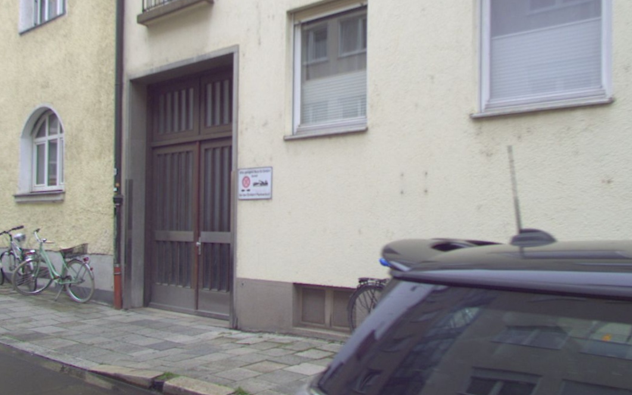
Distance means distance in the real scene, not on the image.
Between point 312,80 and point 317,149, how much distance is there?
0.94 m

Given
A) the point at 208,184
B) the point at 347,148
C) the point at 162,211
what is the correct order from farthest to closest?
1. the point at 162,211
2. the point at 208,184
3. the point at 347,148

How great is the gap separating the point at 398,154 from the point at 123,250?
5.07 meters

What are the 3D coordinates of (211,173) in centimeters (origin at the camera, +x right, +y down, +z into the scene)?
(-153, -34, 865)

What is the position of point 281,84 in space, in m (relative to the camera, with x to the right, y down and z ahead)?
(-0.43, -1.35, 7.30)

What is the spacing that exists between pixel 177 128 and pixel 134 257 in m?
2.10

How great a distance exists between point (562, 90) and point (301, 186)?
9.75 feet

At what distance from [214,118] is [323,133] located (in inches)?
97.3

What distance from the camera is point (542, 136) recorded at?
5.34m

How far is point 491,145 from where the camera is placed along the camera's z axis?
5.60 m

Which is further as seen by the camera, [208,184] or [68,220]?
[68,220]

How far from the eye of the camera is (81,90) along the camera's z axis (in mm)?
10158

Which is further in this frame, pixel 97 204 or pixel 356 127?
pixel 97 204

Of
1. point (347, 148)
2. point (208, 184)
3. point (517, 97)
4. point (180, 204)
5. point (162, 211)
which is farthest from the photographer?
point (180, 204)

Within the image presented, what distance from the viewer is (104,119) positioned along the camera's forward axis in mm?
9678

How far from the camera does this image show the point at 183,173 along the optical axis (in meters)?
8.94

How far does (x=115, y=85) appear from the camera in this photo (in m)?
9.30

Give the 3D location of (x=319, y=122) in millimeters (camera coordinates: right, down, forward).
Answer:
(39, -868, 7096)

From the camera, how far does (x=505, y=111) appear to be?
5495 mm

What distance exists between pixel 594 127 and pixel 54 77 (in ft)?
30.6

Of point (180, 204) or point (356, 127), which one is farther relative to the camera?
point (180, 204)

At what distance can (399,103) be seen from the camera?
245 inches

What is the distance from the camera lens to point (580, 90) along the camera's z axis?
525cm
